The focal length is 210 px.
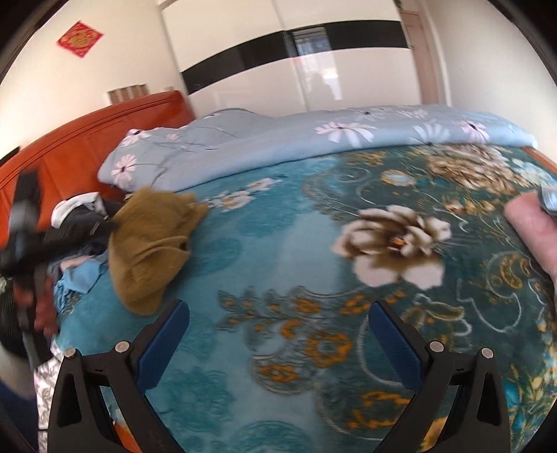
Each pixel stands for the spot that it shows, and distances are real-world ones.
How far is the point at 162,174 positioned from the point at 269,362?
86.3 centimetres

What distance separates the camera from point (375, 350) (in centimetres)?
14.9

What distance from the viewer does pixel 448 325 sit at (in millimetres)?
134

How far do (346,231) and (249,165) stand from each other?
1.486ft

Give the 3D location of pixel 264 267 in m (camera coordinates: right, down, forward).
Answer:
(-0.016, 0.032, 0.272)

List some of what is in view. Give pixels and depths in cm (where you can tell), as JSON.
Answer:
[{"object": "orange headboard", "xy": [87, 139]}, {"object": "pale blue quilt", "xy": [278, 139], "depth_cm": 65.5}]

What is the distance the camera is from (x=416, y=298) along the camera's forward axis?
0.552 feet

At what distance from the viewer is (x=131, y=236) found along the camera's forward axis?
0.243 meters

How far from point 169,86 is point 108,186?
1.171 meters

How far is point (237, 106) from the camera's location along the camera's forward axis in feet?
5.107

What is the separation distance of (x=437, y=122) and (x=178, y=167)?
37.98 inches

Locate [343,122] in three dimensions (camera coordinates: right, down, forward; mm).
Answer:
(236, -424, 656)

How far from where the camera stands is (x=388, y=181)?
35.8 centimetres

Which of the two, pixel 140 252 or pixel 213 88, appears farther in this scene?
pixel 213 88

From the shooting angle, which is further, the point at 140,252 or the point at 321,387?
the point at 140,252

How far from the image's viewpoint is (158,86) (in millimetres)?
1207

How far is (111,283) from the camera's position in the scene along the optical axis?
36.0cm
